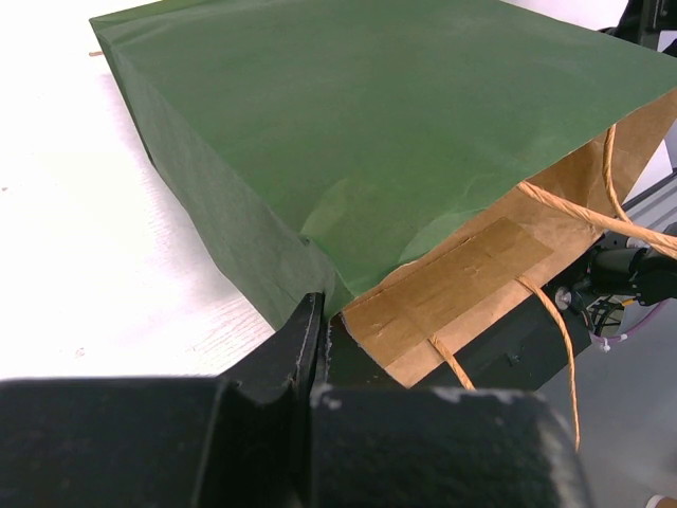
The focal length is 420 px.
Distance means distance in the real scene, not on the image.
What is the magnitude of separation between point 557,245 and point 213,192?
22.1cm

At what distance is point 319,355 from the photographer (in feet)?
0.300

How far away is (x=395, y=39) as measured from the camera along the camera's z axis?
220 mm

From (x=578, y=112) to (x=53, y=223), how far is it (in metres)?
0.342

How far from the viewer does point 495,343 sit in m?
0.493

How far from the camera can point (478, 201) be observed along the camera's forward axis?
0.137 metres

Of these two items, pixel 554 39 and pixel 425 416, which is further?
pixel 554 39

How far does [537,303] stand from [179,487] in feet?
1.839

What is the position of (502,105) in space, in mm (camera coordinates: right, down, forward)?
(70, -64, 173)

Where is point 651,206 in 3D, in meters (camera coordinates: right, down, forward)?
(0.480, -0.079, 0.627)

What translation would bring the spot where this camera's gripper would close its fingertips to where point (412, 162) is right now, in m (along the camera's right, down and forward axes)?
(0.033, -0.052, 0.002)

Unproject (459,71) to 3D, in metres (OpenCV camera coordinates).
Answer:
(0.058, -0.088, 0.194)

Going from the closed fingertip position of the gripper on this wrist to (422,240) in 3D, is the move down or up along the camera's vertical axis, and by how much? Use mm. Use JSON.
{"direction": "up", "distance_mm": 23}

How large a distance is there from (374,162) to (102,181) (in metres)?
0.260

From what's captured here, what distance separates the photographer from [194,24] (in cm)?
24.3

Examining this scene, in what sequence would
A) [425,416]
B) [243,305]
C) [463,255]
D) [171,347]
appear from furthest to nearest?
[243,305] > [171,347] > [463,255] > [425,416]

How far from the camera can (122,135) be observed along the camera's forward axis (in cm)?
32.8

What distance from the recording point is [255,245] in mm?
178

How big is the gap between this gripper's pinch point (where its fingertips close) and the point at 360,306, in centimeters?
10.7

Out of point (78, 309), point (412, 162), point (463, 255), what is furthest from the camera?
point (78, 309)

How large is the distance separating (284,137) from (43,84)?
254mm

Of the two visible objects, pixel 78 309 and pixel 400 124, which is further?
pixel 78 309

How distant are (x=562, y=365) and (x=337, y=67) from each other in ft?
1.671

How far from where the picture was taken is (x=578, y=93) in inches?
6.97

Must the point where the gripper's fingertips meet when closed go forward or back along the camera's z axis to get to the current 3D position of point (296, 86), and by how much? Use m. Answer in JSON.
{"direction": "forward", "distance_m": 0.041}

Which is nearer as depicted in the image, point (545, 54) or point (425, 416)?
point (425, 416)

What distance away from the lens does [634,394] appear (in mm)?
606
